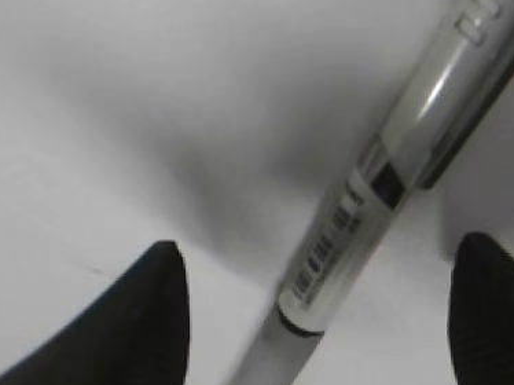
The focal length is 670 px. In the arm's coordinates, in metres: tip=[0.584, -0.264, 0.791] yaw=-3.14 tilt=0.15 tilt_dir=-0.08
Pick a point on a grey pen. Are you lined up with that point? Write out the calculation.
Grey pen: at (393, 175)
Spot straight below the gripper: (325, 269)
Offset right in the image ≈ 0.012 m
Offset up in the image ≈ 0.020 m
Image right, in the arm's axes = (cos(yaw), sin(yaw)) = (cos(-3.14), sin(-3.14)) = (-1.000, -0.002)
Image up, in the arm's axes = (-sin(yaw), cos(yaw)) = (0.002, -1.000)
Move = offset right × image right + offset up × image up = 0.012 × (-1.000, -0.002) + 0.020 × (0.002, -1.000) = (-0.012, -0.020) m
Goal = tip + move = (0.584, -0.264) + (-0.012, -0.020) = (0.572, -0.284) m
Distance to move = √((-0.012)² + (-0.020)²) = 0.023 m
Lined up (within 0.02 m)? 0.023 ≥ 0.02, so no
